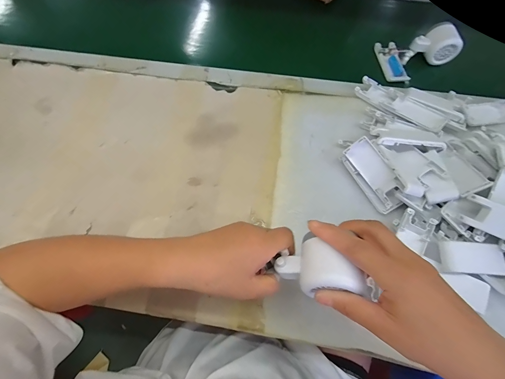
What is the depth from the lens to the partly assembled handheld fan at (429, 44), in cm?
50.3
